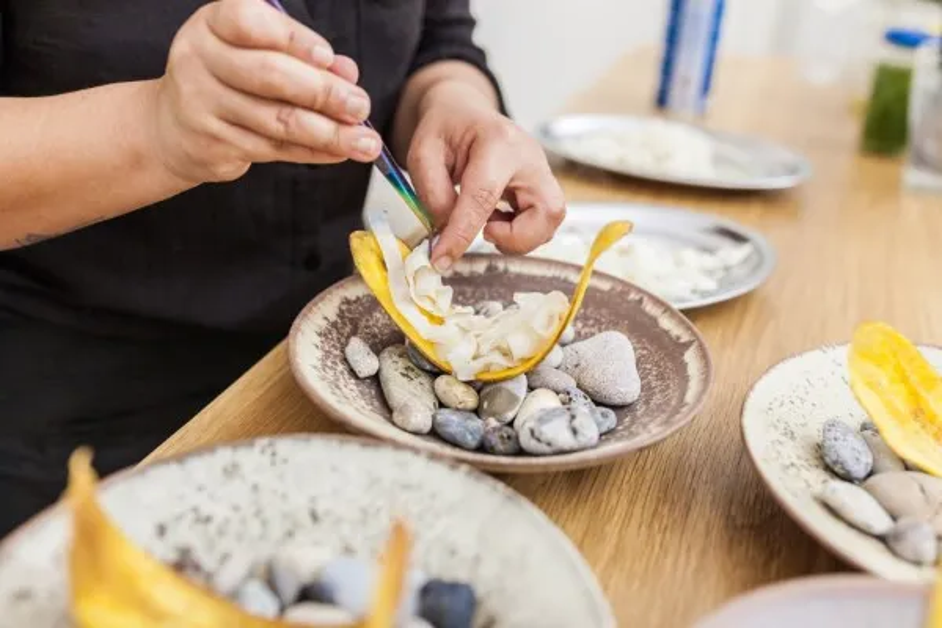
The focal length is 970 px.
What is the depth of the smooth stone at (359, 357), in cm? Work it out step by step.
Edges: (347, 340), (375, 375)
Physical size ≈ 2.6 cm
Size in the image = √((375 − 347)² + (375 − 340)²) = 45 px
Distance from the camera = focal length × physical size ÷ size in the image = 970 × 2.6 ÷ 45 = 56.0 cm
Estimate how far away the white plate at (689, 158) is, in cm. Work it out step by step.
Edges: (540, 127), (806, 179)
Physical size ≈ 32.3 cm
Size in the image = √((806 − 540)² + (179 − 127)²) = 271 px
Distance from the camera = focal length × physical size ÷ size in the image = 970 × 32.3 ÷ 271 = 115.6 cm
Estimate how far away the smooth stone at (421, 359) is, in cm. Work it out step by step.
Edges: (405, 342), (439, 373)
Physical size ≈ 2.7 cm
Size in the image = √((439 − 405)² + (373 − 342)²) = 46 px
Distance from the camera = focal length × physical size ÷ size in the image = 970 × 2.7 ÷ 46 = 56.9 cm
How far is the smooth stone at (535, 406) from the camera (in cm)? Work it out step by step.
Edges: (513, 423), (559, 397)
Physical size ≈ 2.9 cm
Size in the image = √((559 − 513)² + (423 − 397)²) = 53 px
Distance from the camera = focal length × physical size ÷ size in the image = 970 × 2.9 ÷ 53 = 53.1 cm
